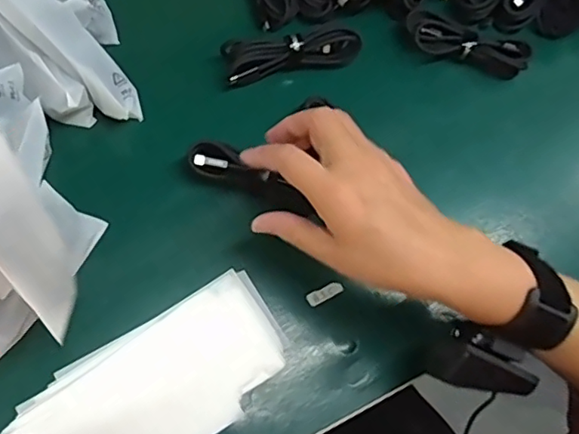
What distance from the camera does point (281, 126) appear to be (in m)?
0.402

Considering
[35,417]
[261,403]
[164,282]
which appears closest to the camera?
[35,417]

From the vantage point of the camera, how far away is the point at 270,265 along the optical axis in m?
0.494

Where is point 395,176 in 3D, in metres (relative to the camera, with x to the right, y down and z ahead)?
(0.062, -0.025, 0.370)

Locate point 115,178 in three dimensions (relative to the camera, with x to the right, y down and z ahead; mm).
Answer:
(-154, -34, 472)

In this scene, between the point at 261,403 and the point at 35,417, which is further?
the point at 261,403

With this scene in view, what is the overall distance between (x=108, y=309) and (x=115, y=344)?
5.8cm

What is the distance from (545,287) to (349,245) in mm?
116

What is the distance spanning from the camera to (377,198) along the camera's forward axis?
1.164 ft

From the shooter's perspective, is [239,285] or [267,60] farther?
[267,60]

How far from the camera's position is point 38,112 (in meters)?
0.405

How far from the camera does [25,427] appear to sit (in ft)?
1.168

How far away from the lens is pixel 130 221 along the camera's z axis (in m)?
0.475

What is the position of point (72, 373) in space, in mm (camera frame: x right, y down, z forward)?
(-158, 113, 380)

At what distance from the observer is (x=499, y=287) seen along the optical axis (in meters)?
0.364

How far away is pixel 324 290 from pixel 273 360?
71 millimetres

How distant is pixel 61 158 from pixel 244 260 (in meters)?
0.181

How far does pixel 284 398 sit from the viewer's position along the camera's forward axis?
0.411 metres

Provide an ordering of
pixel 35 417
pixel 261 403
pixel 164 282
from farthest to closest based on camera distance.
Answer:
pixel 164 282 > pixel 261 403 > pixel 35 417

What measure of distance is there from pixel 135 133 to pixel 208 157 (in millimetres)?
84

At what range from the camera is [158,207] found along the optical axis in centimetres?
48.4

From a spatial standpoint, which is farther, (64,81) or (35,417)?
(64,81)

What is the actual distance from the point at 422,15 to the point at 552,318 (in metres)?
0.303
